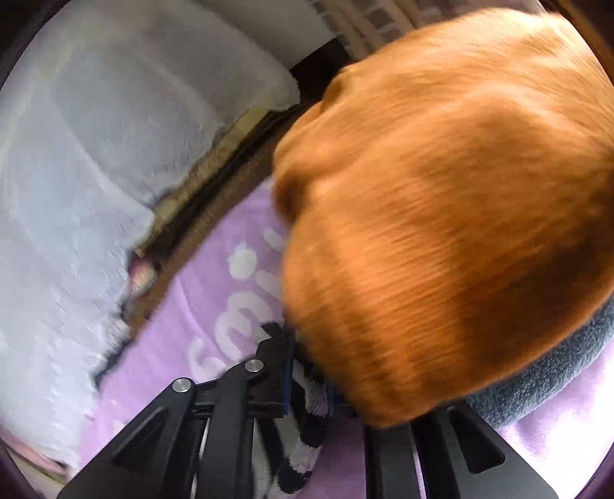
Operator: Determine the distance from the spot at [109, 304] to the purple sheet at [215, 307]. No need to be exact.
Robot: around 40 centimeters
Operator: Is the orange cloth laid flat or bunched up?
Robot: The orange cloth is bunched up.
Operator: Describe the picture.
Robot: A bunched orange cloth is close to the camera above black gripper fingers, with a grey fabric and a black-and-white striped item near it, over a purple sheet with white markings, and a pale whitish covering to the left.
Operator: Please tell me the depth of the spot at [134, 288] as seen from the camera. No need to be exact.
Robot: around 43 centimeters
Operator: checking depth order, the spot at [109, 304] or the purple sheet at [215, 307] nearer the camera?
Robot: the purple sheet at [215, 307]
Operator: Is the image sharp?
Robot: No, it's rather blurry.
